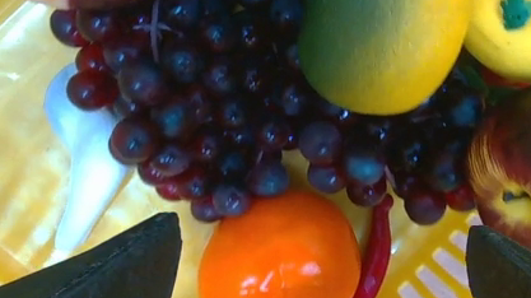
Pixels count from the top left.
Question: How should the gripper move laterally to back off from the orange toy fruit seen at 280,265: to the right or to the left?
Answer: right

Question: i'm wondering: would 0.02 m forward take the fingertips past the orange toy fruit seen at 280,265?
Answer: no

